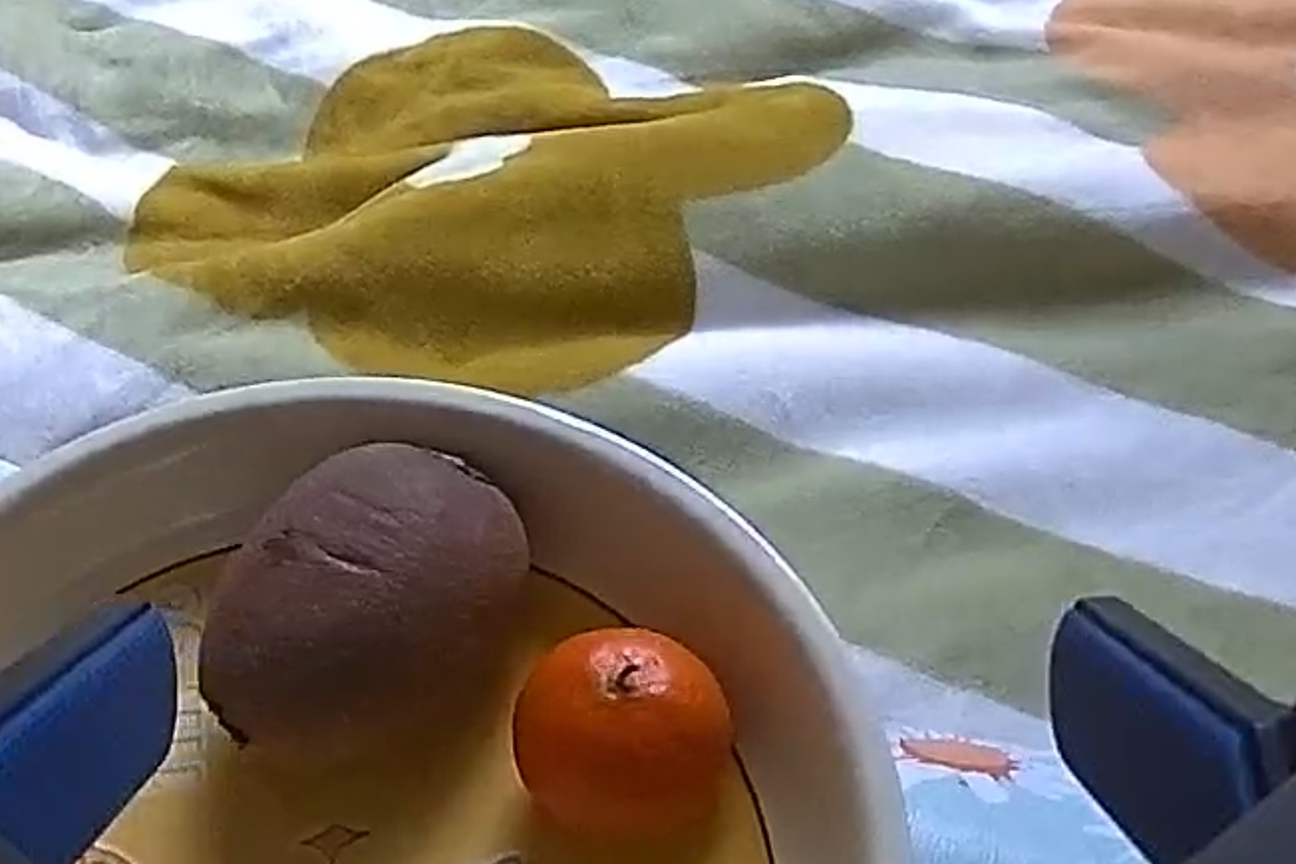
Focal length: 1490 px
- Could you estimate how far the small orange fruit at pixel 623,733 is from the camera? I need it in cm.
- 23.5 centimeters
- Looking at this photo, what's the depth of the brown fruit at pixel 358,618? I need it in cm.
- 24.3 centimeters
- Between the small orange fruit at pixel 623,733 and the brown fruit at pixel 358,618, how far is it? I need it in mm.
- 48 millimeters
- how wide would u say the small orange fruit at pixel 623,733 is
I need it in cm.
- 3.7 centimeters
